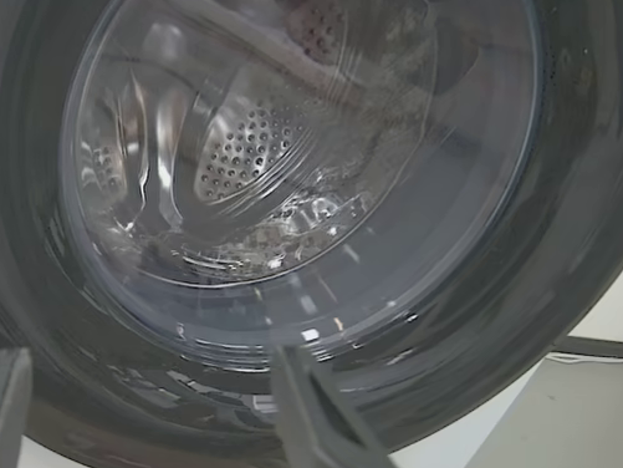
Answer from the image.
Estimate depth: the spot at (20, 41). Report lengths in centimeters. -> 26.8 centimeters
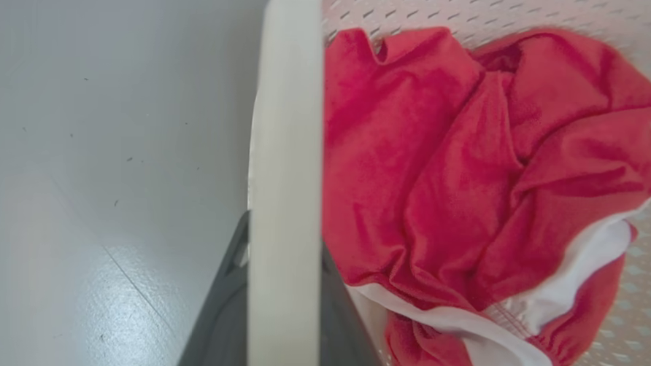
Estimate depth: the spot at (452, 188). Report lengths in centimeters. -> 19.8 centimeters
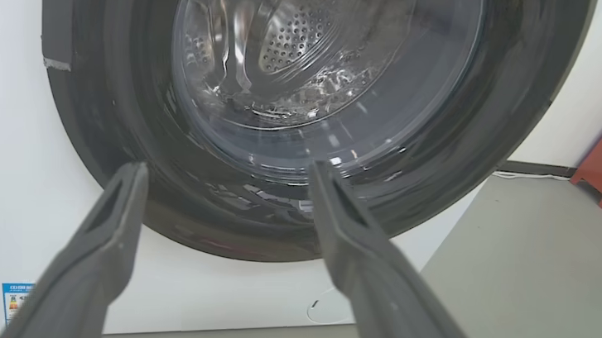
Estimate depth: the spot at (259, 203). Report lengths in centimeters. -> 43.9 centimeters
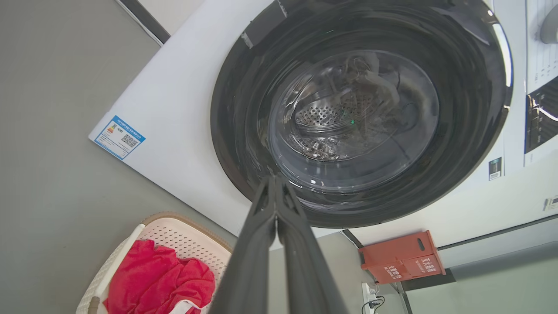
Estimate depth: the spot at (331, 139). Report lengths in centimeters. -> 43.8 centimeters
